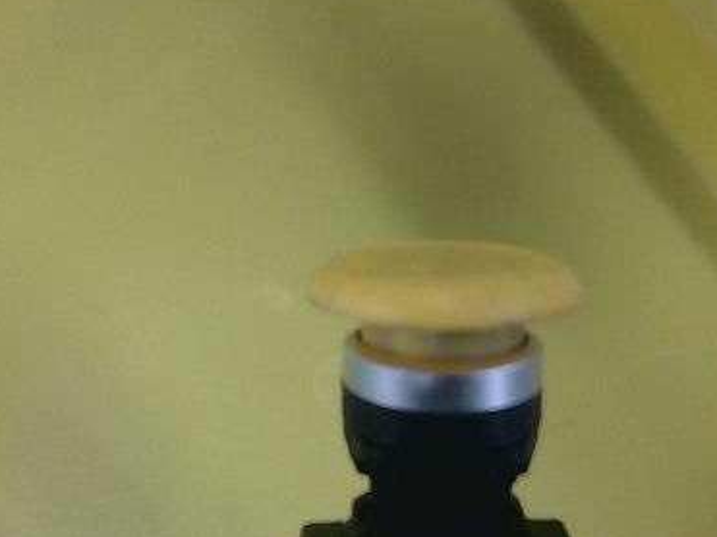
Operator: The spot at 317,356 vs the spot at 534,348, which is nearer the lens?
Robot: spot at 534,348
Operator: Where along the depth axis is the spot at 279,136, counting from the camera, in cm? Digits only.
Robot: 24
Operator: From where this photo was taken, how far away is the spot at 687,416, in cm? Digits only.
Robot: 24
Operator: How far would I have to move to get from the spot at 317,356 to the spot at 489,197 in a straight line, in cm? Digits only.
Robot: 6
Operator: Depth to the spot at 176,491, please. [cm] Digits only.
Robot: 24
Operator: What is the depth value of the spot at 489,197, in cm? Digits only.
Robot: 24
